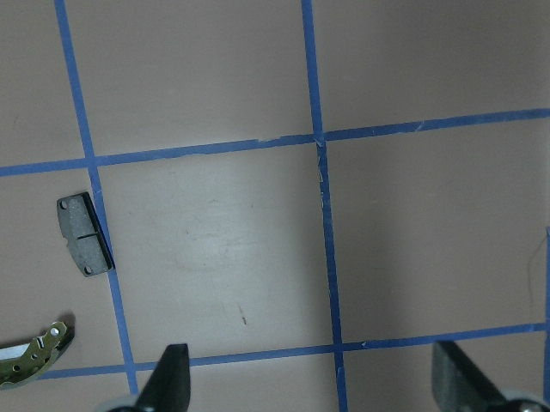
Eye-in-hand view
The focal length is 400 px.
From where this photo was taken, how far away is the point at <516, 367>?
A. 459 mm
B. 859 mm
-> A. 459 mm
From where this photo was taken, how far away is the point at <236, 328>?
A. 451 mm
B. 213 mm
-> A. 451 mm
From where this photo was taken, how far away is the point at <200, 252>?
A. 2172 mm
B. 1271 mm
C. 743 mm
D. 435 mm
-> D. 435 mm
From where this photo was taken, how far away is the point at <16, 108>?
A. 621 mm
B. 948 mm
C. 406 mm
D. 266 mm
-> C. 406 mm
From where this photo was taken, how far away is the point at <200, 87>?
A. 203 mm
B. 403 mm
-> B. 403 mm
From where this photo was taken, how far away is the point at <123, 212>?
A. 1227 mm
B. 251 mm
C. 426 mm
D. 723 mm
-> C. 426 mm
